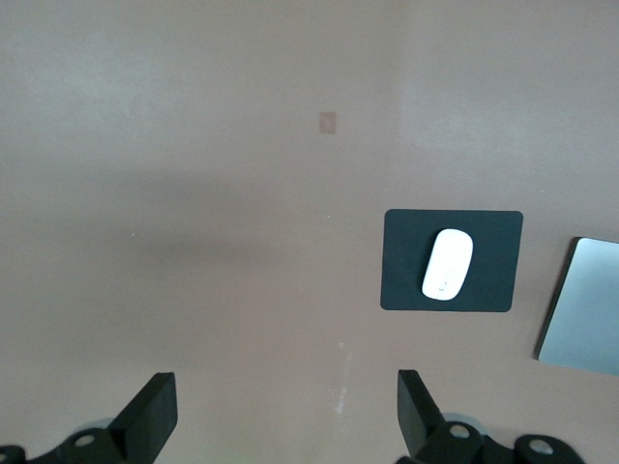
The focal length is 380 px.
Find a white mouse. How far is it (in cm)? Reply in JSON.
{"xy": [452, 251], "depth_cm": 55.7}
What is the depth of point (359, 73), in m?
0.523
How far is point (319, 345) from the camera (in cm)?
61.9
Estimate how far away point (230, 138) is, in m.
0.549
